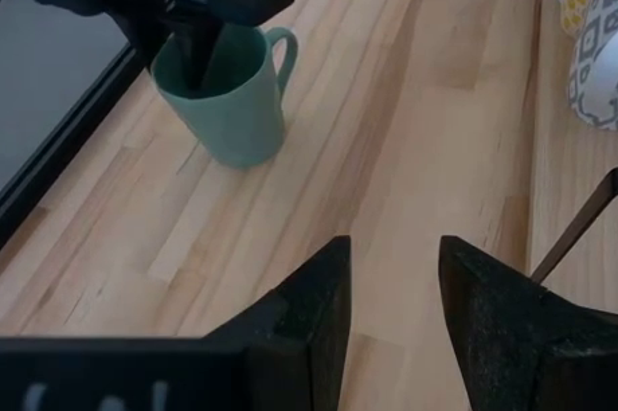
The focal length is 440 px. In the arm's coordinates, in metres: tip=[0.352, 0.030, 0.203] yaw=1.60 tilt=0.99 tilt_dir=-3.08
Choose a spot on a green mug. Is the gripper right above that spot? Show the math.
Green mug: at (233, 98)
Going straight down, the gripper lands at: (399, 407)
Offset right in the picture ≈ -0.107 m
Offset up in the picture ≈ 0.177 m
Picture right, in the arm's axes = (cos(yaw), sin(yaw)) = (cos(1.60), sin(1.60)) = (-0.029, 1.000)
Picture up, in the arm's axes = (-sin(yaw), cos(yaw)) = (-1.000, -0.029)
Move = offset right × picture right + offset up × picture up = -0.107 × (-0.029, 1.000) + 0.177 × (-1.000, -0.029) = (-0.174, -0.112) m
New position = tip + move = (0.352, 0.030) + (-0.174, -0.112) = (0.178, -0.082) m
Length of the move = √((-0.174)² + (-0.112)²) = 0.207 m
Lined up (within 0.02 m)? 0.207 ≥ 0.02, so no
